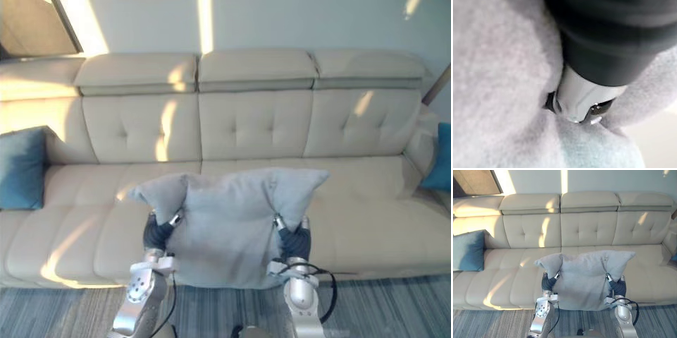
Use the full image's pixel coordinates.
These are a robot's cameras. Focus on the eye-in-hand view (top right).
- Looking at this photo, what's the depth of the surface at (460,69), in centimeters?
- The depth is 5.9 cm.
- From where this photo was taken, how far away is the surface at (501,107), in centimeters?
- Roughly 7.3 cm.
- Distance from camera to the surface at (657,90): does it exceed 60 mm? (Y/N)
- Y
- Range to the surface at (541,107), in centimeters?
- I'd estimate 8.8 cm.
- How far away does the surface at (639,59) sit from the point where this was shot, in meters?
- Estimated at 0.075 m.
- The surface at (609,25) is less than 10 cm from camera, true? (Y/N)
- Y
